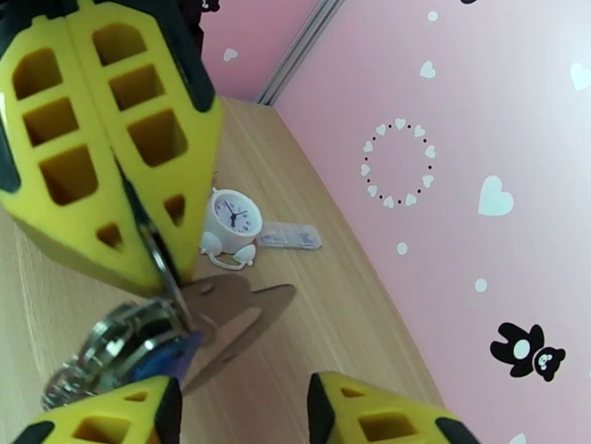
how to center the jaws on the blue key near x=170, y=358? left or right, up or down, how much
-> 1.9 centimeters left / 1.3 centimeters up.
